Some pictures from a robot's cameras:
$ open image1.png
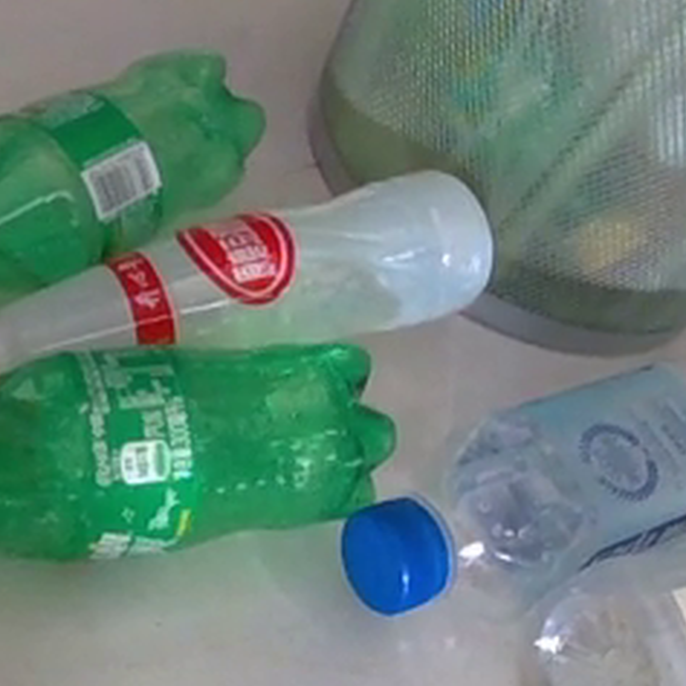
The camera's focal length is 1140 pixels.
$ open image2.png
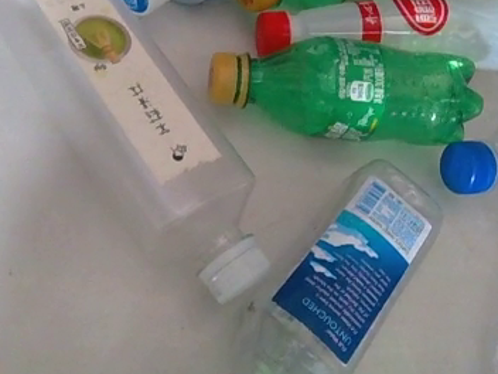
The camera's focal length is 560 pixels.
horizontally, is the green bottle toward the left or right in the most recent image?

right

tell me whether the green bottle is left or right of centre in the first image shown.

left

